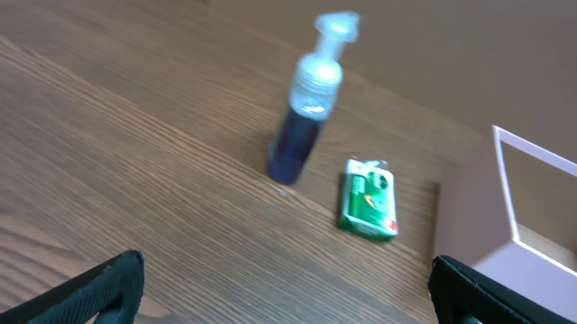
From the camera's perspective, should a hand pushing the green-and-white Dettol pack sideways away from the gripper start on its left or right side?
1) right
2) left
2) left

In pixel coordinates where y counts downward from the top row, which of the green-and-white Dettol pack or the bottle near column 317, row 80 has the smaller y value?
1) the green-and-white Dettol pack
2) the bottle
2) the bottle

